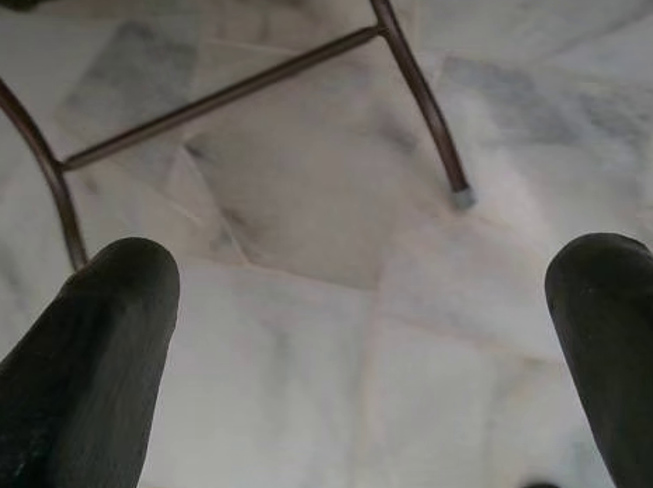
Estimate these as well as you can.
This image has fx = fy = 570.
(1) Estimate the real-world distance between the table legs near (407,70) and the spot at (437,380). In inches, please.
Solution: ~13.8 inches
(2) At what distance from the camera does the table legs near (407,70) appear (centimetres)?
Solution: ~63.2 centimetres
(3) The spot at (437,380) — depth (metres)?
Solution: ~0.650 metres
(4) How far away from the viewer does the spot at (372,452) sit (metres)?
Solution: ~0.643 metres
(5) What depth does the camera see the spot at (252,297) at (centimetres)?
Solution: ~70.8 centimetres
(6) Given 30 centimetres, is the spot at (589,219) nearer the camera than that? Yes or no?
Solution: no
